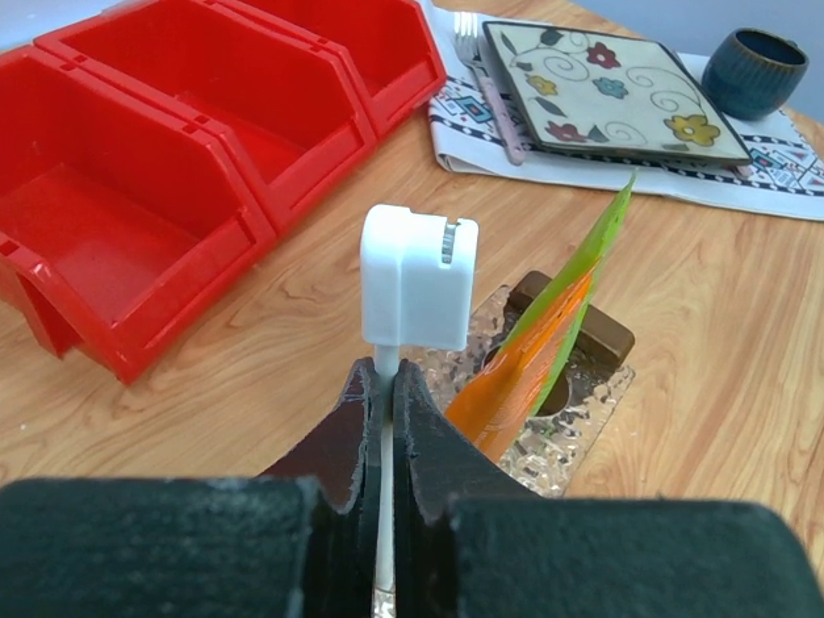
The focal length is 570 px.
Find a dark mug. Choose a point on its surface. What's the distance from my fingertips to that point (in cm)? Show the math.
Where the fingertips would meet: at (387, 374), depth ≈ 14.9 cm
Dark mug: at (756, 69), depth ≈ 54.5 cm
Forward = object depth - fingertip depth = 54.5 - 14.9 = 39.6 cm
Right of the fingertips ≈ 35.4 cm
Down from the fingertips ≈ -24.9 cm
Distance = √(forward² + right² + down²) = √(39.6² + 35.4² + (-24.9)²) = 58.7 cm
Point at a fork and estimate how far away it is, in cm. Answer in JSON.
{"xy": [465, 33], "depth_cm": 57.5}
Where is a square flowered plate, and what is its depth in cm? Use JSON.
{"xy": [609, 95], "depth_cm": 54.6}
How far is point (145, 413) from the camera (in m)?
0.28
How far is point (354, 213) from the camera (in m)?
0.40
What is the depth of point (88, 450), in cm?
26.8
